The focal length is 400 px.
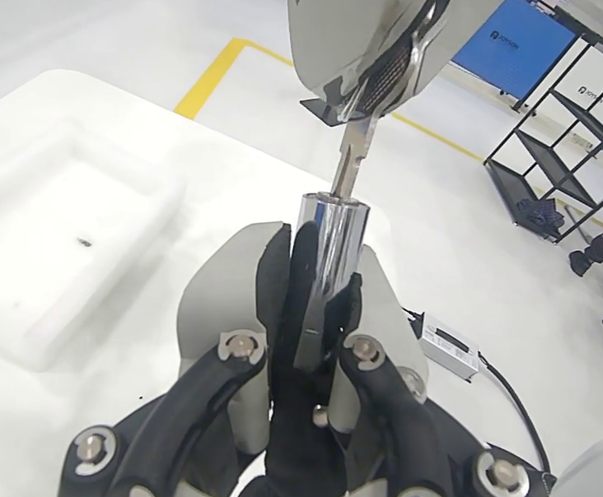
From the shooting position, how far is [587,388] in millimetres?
1766

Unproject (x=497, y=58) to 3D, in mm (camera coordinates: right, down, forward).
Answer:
(2434, -2362, 4966)

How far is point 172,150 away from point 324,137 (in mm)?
1838

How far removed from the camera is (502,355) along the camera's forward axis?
1.670 meters

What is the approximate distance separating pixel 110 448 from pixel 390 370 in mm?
57

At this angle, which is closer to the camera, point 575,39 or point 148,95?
point 148,95

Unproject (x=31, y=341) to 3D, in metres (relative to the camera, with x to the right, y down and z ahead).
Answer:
(-0.218, 0.075, 0.301)

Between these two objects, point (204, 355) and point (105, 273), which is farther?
point (105, 273)

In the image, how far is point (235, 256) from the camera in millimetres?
95

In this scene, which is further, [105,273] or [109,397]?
[105,273]

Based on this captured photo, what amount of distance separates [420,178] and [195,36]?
1687 mm

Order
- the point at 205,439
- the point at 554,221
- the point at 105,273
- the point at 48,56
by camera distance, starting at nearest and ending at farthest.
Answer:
the point at 205,439
the point at 105,273
the point at 48,56
the point at 554,221

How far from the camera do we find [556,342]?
1.912m

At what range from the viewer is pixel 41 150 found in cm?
40.6

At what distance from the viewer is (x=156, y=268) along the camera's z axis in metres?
0.420

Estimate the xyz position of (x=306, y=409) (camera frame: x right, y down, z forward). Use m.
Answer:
(0.001, 0.044, 0.107)

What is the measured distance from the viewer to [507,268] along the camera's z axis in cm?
219.2

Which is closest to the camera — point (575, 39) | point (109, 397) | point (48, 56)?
point (109, 397)

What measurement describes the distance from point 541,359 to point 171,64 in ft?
7.693

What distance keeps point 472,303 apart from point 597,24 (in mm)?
5916

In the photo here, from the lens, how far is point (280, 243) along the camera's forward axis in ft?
0.353

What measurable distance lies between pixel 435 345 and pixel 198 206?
1.153 m

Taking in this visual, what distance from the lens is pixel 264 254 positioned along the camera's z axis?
0.099m
